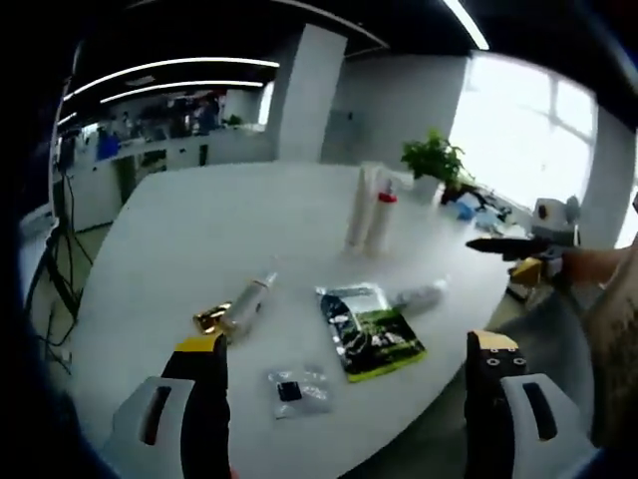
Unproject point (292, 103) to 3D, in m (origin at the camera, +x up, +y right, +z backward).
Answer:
(1.812, -0.613, -2.206)

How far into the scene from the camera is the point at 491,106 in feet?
4.944

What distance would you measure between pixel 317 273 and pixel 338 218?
253 millimetres

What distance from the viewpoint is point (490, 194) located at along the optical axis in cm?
134.8

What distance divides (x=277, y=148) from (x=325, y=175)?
6.268 feet

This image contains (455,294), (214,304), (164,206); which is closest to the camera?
(214,304)

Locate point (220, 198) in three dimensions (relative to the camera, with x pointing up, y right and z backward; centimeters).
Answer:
(14.2, -35.8, -54.8)

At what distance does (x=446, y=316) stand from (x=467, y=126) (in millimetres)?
2481

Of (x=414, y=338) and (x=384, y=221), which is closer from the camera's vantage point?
(x=414, y=338)

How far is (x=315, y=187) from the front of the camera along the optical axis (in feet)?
2.599

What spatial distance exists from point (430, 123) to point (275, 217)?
2.510 metres

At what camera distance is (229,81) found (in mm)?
3779

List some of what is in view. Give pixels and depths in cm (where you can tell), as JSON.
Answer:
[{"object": "green-and-black sachet", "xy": [371, 331], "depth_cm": 27.0}, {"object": "potted plant", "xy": [433, 159], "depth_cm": 94.4}, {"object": "small clear packet", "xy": [297, 390]}, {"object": "white tube", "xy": [361, 205], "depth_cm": 37.1}, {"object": "white table", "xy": [219, 230], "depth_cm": 40.7}, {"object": "small clear bottle", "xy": [420, 297]}]

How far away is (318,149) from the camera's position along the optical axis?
2.876 m

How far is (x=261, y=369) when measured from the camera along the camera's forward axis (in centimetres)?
19.3

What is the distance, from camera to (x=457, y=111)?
1841mm

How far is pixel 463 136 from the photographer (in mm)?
1909

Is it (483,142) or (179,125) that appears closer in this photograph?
(483,142)
